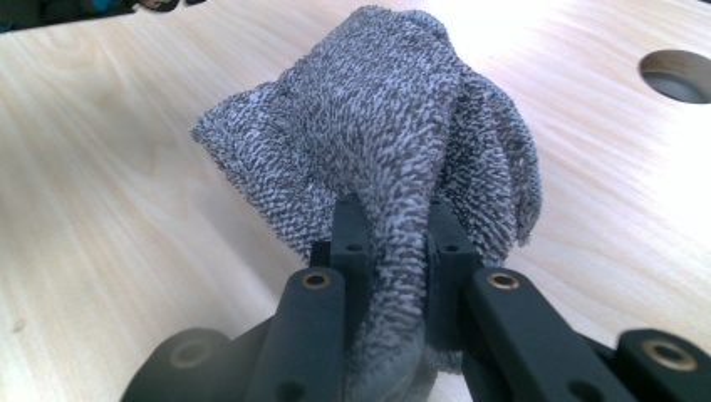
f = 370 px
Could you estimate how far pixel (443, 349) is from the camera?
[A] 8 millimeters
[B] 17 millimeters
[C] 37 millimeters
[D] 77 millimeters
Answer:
[D]
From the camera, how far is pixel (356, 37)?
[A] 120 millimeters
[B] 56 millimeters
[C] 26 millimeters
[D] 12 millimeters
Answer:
[A]
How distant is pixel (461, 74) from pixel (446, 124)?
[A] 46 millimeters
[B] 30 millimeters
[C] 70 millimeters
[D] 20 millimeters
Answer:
[D]
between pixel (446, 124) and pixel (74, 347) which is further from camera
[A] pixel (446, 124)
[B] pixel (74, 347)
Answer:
[B]
